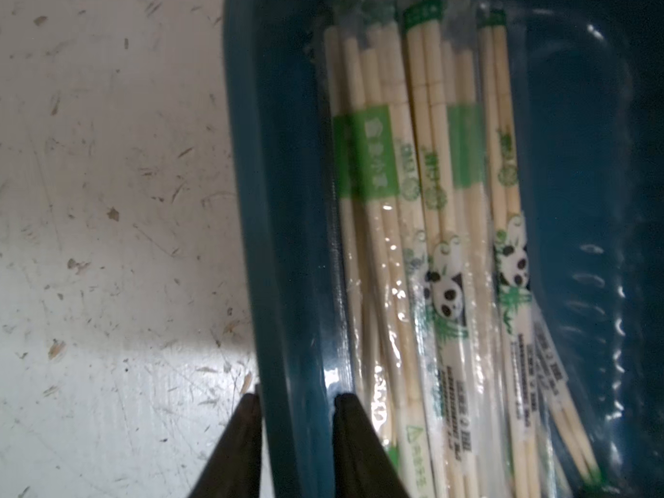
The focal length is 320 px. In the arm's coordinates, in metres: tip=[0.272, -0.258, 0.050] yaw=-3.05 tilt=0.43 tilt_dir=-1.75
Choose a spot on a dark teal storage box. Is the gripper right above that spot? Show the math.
Dark teal storage box: at (639, 141)
Where the gripper would land: (289, 350)
Error right in the image ≈ 0.143 m
Error up in the image ≈ 0.079 m
Image right, in the arm's axes = (cos(yaw), sin(yaw)) = (cos(-3.05), sin(-3.05)) = (-0.996, -0.091)
Image up, in the arm's axes = (-sin(yaw), cos(yaw)) = (0.091, -0.996)
Move = error right × image right + error up × image up = 0.143 × (-0.996, -0.091) + 0.079 × (0.091, -0.996) = (-0.135, -0.092) m
Goal = tip + move = (0.272, -0.258) + (-0.135, -0.092) = (0.137, -0.350) m
Length of the move = √((-0.135)² + (-0.092)²) = 0.163 m
Lined up (within 0.02 m)? 0.163 ≥ 0.02, so no
